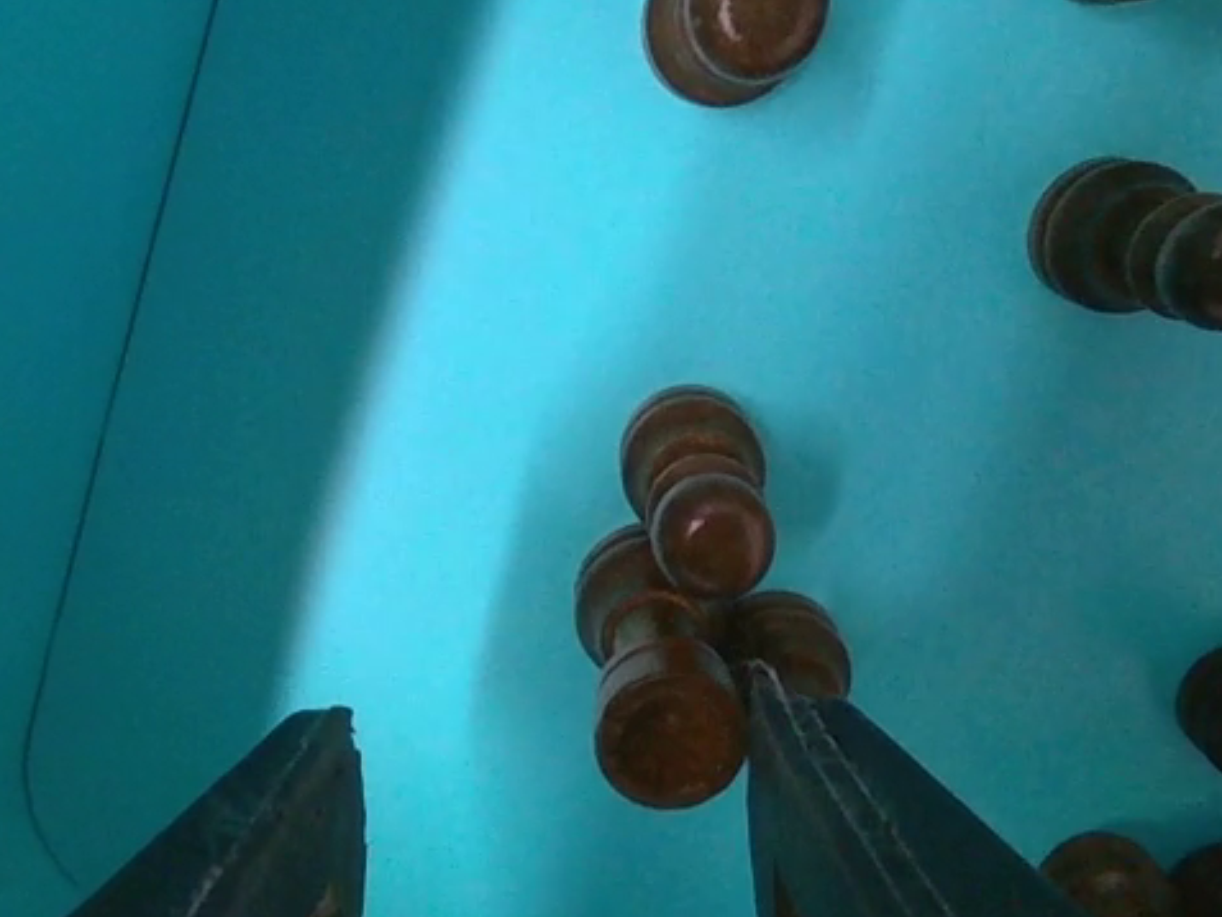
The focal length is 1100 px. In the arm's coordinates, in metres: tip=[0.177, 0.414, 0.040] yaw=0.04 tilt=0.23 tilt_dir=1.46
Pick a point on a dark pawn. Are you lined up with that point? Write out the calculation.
Dark pawn: pixel (1143, 244)
Where the gripper would land: (577, 764)
Gap right in the picture ≈ 0.052 m
Gap up in the picture ≈ 0.044 m
Picture right, in the arm's axes = (cos(yaw), sin(yaw)) = (cos(0.04), sin(0.04)) = (0.999, 0.040)
Picture up, in the arm's axes = (-sin(yaw), cos(yaw)) = (-0.040, 0.999)
Move = gap right * picture right + gap up * picture up = 0.052 * (0.999, 0.040) + 0.044 * (-0.040, 0.999) = (0.050, 0.046) m
Target = tip + move = (0.177, 0.414) + (0.050, 0.046) = (0.227, 0.460) m
Length of the move = sqrt(0.050^2 + 0.046^2) = 0.068 m
Lined up (within 0.02 m)? 0.068 >= 0.02, so no
